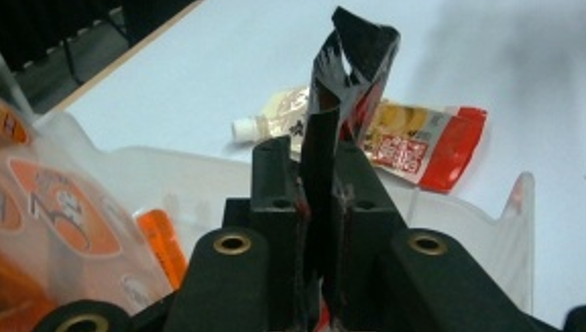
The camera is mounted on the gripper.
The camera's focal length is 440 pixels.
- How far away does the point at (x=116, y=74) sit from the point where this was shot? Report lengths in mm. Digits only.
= 479
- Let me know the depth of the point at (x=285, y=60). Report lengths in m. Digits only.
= 0.452
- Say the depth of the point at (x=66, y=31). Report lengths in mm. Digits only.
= 2231
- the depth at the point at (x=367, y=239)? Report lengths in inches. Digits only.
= 3.1
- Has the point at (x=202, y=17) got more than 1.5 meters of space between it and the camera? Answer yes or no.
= no
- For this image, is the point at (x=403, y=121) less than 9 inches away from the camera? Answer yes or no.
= no
